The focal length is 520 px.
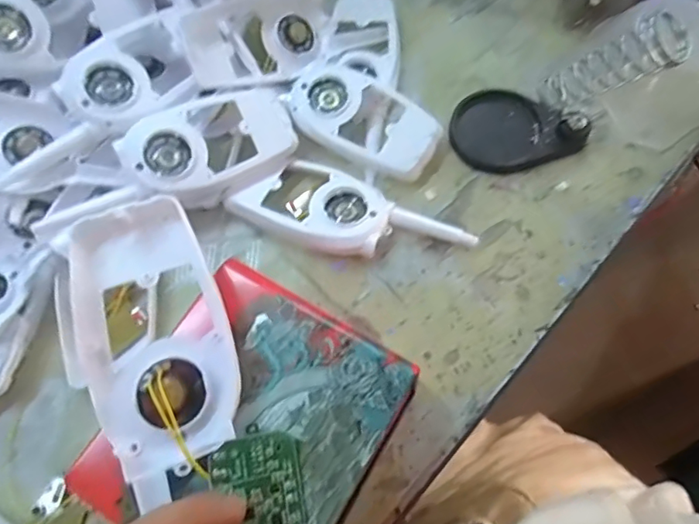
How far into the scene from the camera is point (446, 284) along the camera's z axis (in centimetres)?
33.7

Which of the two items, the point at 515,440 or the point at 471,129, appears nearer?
the point at 471,129

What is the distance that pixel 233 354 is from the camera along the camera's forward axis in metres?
0.229

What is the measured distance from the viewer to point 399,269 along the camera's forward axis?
1.130ft

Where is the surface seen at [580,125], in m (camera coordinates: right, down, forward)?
(0.158, -0.093, 0.345)

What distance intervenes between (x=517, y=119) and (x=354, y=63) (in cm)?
12.7

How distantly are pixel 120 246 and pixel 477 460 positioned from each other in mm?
312

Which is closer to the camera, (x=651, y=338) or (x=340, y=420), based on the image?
(x=340, y=420)

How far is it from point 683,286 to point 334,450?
1012 mm

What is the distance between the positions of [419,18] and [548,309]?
256 millimetres

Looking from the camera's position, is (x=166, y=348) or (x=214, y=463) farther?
(x=166, y=348)

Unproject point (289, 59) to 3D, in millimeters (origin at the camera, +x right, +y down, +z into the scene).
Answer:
(-43, -148, 378)

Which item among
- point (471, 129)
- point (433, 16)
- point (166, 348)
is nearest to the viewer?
point (166, 348)

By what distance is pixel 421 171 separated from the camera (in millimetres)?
359

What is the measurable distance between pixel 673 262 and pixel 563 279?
32.71 inches

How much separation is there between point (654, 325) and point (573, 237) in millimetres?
847

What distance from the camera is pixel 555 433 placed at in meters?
0.464

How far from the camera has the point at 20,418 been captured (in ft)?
1.096

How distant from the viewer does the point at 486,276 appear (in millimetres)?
336

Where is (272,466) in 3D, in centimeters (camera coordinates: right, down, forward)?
(-3.0, 8.2, 21.7)

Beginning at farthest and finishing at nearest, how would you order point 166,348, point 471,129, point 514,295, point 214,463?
point 471,129
point 514,295
point 166,348
point 214,463

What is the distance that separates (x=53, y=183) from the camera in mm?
333

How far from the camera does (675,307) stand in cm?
100.5
